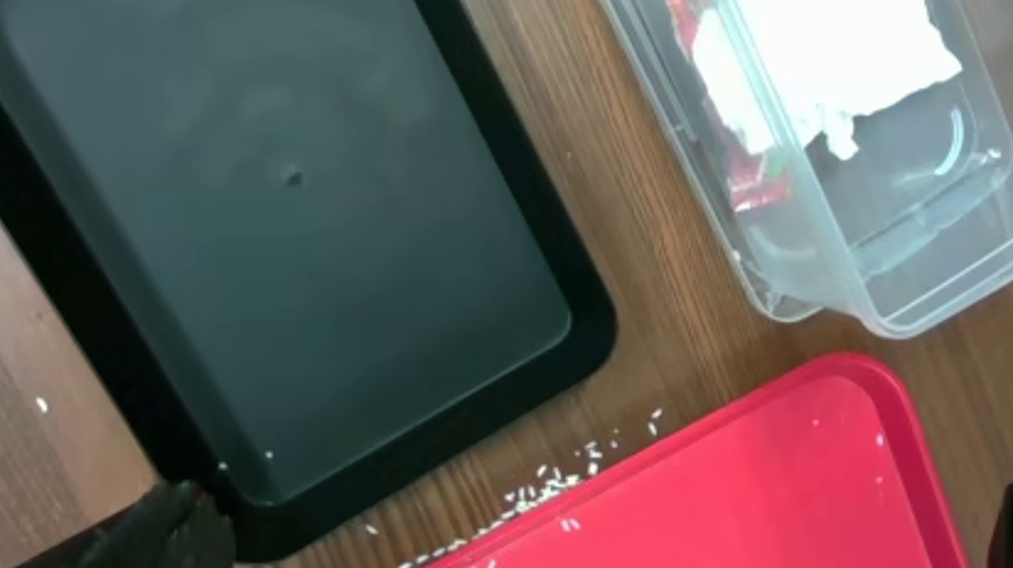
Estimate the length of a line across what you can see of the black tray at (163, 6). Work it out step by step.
True size: about 20.3 cm
Opposite edges: (31, 263), (462, 7)
Size in the image = sqrt((462 - 31)^2 + (263 - 7)^2) = 501 px
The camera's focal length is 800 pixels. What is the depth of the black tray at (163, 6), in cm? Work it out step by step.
Distance from the camera = focal length * true size / size in the image = 800 * 20.3 / 501 = 32.4 cm
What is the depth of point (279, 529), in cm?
34.2
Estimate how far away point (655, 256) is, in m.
0.401
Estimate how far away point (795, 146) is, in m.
0.306
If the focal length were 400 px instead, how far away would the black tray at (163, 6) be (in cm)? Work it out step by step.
Distance from the camera = focal length * true size / size in the image = 400 * 20.3 / 501 = 16.2 cm
